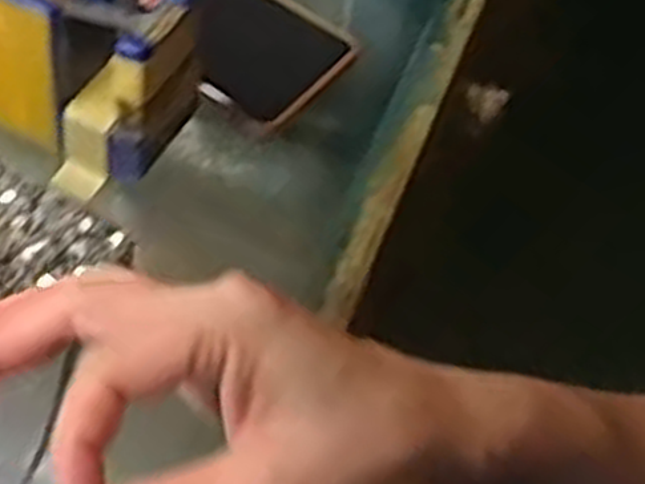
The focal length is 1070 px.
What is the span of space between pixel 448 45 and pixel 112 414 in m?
0.324

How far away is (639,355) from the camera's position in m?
1.260

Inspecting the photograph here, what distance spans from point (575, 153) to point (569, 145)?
1.0cm

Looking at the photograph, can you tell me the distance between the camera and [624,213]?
117.4cm

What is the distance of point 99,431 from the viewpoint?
0.911 ft

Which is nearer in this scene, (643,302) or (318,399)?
(318,399)

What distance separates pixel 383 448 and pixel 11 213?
209mm

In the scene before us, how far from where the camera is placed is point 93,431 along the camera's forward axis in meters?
0.277

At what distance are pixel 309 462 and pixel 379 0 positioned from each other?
0.405 m

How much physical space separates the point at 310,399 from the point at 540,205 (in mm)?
949

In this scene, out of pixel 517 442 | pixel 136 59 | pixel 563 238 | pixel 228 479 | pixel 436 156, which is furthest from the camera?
pixel 563 238

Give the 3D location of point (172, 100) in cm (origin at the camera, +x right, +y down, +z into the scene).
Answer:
(-6.2, -5.8, 43.3)

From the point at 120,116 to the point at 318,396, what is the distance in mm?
179

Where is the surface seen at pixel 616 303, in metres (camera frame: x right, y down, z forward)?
(0.331, 0.069, 1.231)

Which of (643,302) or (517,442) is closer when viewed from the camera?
(517,442)

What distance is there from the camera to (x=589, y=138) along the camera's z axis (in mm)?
1148

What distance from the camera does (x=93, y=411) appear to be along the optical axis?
0.911 feet

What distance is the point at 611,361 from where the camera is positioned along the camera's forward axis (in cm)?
128.1

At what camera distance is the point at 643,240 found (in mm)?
1184

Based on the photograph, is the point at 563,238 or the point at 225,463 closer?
the point at 225,463

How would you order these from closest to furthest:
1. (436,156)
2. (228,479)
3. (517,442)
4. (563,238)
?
1. (228,479)
2. (517,442)
3. (436,156)
4. (563,238)

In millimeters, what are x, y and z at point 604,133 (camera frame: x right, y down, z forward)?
(294, -114, 1130)

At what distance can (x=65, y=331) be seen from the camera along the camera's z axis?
1.007 feet
